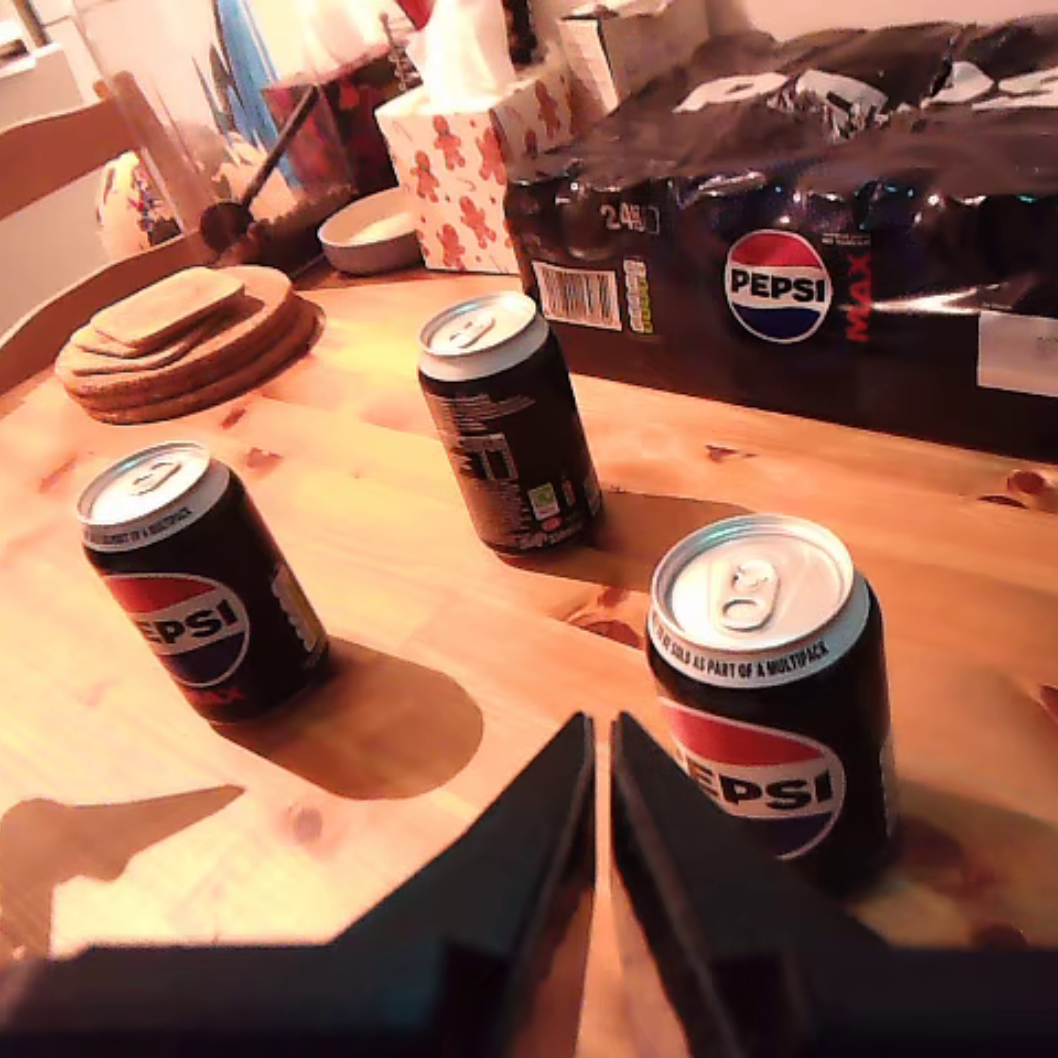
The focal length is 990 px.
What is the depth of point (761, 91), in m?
0.57
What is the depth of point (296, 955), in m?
0.06
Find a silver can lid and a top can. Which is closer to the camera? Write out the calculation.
Silver can lid: at (486, 336), depth ≈ 42.3 cm
Top can: at (759, 600), depth ≈ 26.2 cm
Depths: 26.2 < 42.3
Closer: top can
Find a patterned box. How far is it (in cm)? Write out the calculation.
Position in the image: (450, 159)
Opposite edges: (476, 108), (508, 271)
Apparent size = √((508 - 476)² + (271 - 108)²) = 166 px
Physical size ≈ 11.6 cm
Distance from the camera = focal length · physical size / apparent size = 990 · 11.6 / 166 = 69.2 cm
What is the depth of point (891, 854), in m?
0.32
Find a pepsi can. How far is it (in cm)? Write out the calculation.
Position in the image: (763, 649)
Opposite edges: (667, 713), (887, 696)
Apparent size = √((887 - 667)² + (713 - 696)²) = 221 px
Physical size ≈ 5.9 cm
Distance from the camera = focal length · physical size / apparent size = 990 · 5.9 / 221 = 26.4 cm
